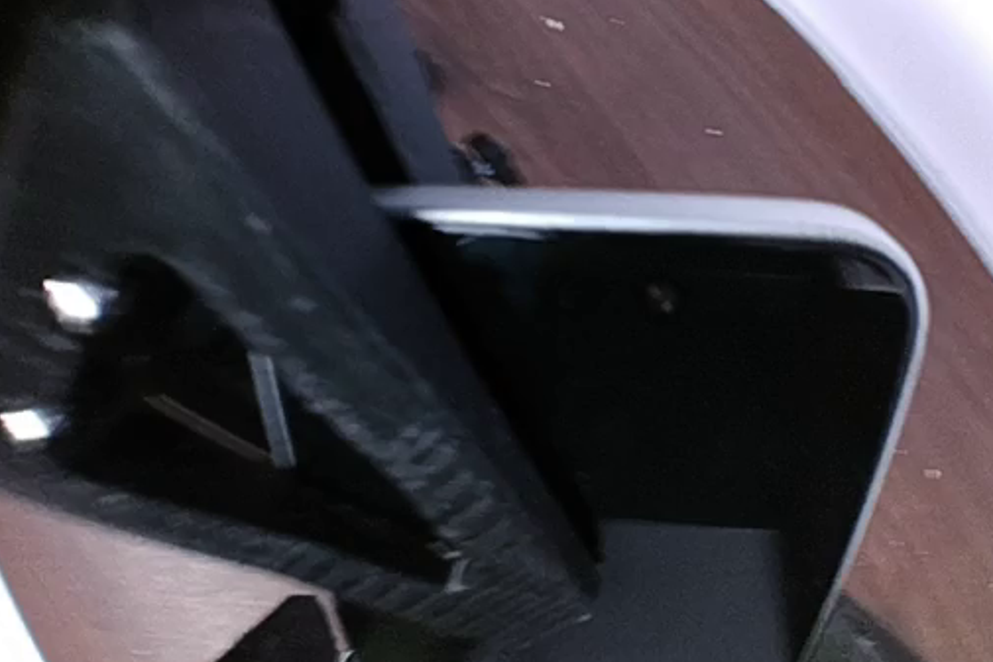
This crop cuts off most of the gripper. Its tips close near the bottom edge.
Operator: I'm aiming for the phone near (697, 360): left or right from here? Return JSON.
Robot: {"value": "right"}
